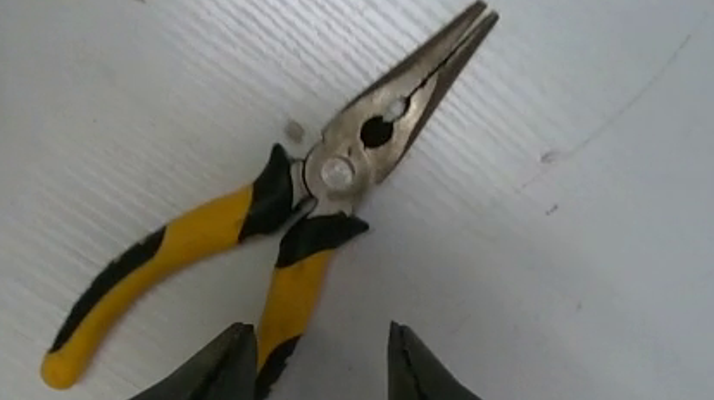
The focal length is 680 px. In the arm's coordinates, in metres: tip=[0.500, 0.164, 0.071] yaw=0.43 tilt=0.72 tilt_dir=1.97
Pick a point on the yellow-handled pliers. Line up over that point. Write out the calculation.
Yellow-handled pliers: pixel (288, 211)
Where the gripper would land: (324, 292)
Gap right in the picture ≈ -0.010 m
Gap up in the picture ≈ 0.023 m
Picture right, in the arm's axes = (cos(yaw), sin(yaw)) = (cos(0.43), sin(0.43)) = (0.909, 0.417)
Picture up, in the arm's axes = (-sin(yaw), cos(yaw)) = (-0.417, 0.909)
Move = gap right × picture right + gap up × picture up = -0.010 × (0.909, 0.417) + 0.023 × (-0.417, 0.909) = (-0.019, 0.017) m
Target = tip + move = (0.500, 0.164) + (-0.019, 0.017) = (0.481, 0.181) m
Length of the move = √((-0.019)² + 0.017²) = 0.025 m
Already lined up (within 0.02 m)? 0.025 ≥ 0.02, so no
